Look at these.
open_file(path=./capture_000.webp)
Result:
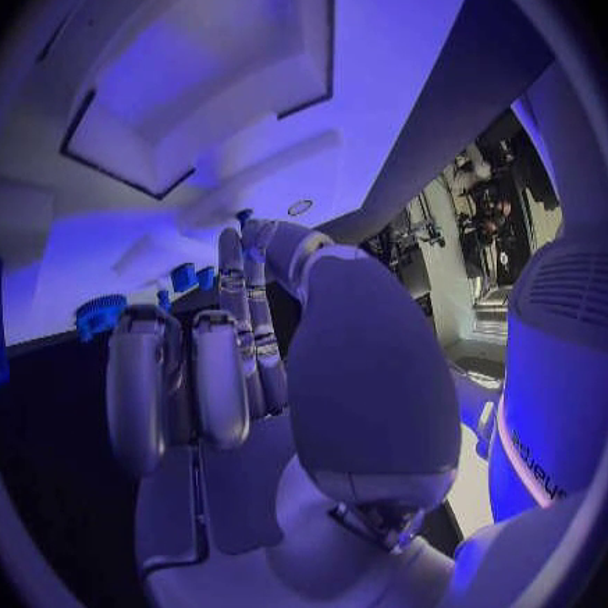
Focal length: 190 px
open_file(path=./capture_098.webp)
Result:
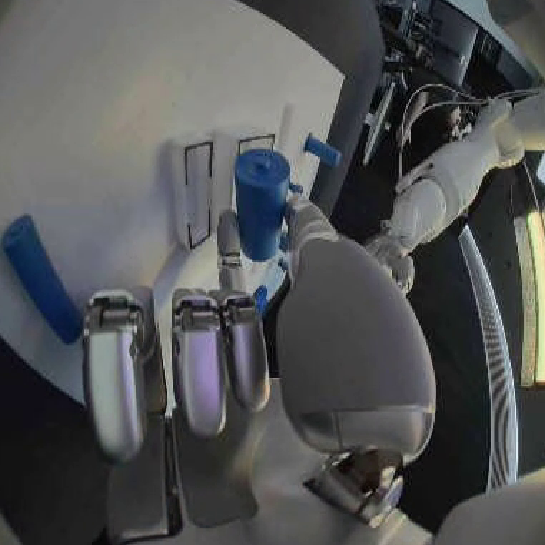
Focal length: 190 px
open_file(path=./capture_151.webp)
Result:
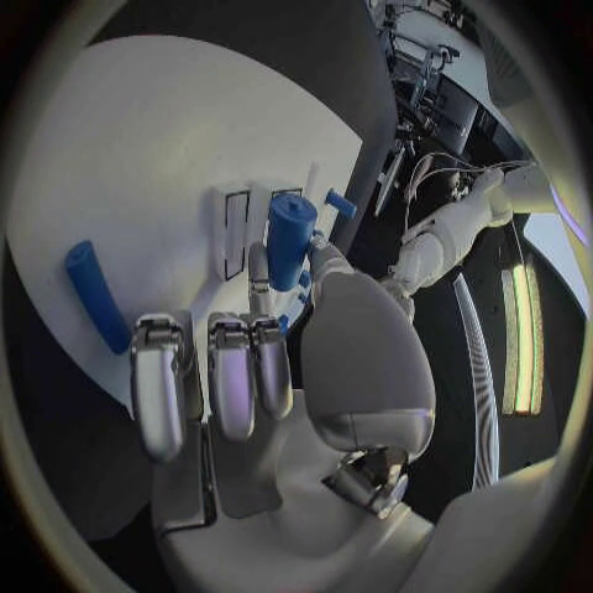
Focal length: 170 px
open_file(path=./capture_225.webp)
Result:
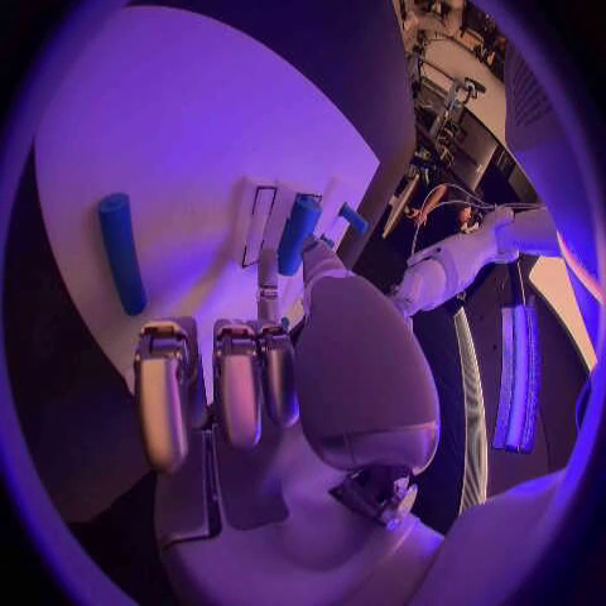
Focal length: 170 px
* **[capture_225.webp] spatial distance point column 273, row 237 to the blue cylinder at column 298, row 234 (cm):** 2.2
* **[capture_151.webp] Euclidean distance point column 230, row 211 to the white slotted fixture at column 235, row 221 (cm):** 0.9
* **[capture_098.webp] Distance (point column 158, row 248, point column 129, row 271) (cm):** 2.2
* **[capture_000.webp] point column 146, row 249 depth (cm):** 10.5
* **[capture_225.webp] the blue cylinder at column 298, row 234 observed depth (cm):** 13.8
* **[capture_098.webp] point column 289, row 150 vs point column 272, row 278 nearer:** point column 289, row 150
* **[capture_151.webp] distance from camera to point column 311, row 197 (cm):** 19.2
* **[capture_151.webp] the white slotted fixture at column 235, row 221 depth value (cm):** 10.4
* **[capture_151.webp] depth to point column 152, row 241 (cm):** 7.1
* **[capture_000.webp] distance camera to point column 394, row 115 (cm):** 8.7
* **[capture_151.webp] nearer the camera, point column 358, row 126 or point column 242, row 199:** point column 242, row 199
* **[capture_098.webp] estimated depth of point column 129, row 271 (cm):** 9.7
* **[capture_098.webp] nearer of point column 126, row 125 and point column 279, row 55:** point column 126, row 125
